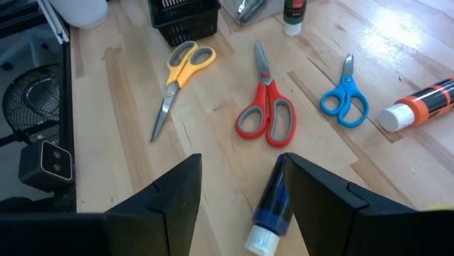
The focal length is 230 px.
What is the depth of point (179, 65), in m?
0.364
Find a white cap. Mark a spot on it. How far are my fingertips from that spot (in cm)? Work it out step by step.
Where the fingertips would meet: pixel (248, 166), depth ≈ 10.9 cm
White cap: pixel (396, 117), depth ≈ 24.7 cm
Forward = object depth - fingertip depth = 24.7 - 10.9 = 13.8 cm
Right of the fingertips ≈ 17.4 cm
Down from the fingertips ≈ -2.8 cm
Total distance = sqrt(forward^2 + right^2 + down^2) = sqrt(13.8^2 + 17.4^2 + (-2.8)^2) = 22.4 cm
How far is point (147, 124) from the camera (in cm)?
32.2
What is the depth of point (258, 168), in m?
0.266
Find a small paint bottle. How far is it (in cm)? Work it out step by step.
Location: (429, 102)
Edges: (413, 93), (425, 121)
Size in the image = sqrt((425 - 413)^2 + (121 - 93)^2) = 30 px
Real size ≈ 3.3 cm
Depth = focal length * real size / size in the image = 230 * 3.3 / 30 = 25.3 cm
